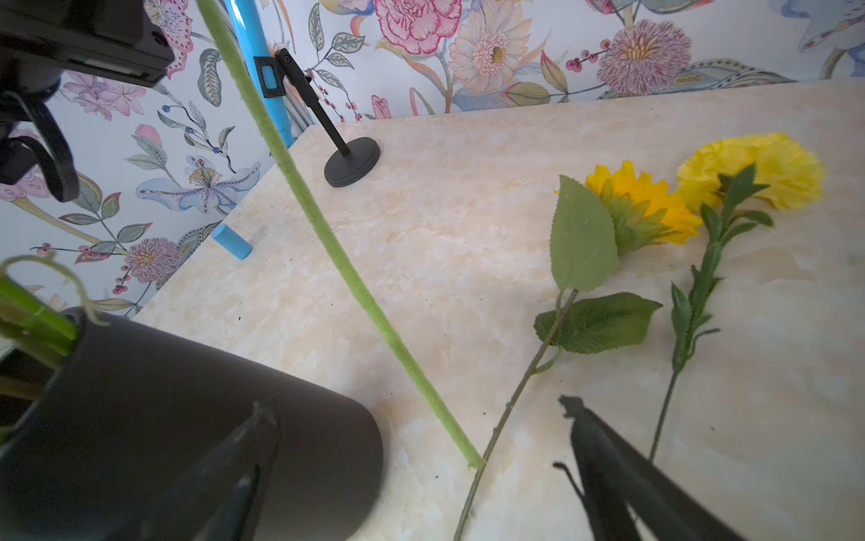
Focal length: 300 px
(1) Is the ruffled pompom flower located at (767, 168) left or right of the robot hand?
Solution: right
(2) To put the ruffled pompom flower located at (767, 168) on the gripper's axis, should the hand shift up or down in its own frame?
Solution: up
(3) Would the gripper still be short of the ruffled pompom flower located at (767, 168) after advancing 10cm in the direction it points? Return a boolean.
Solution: true
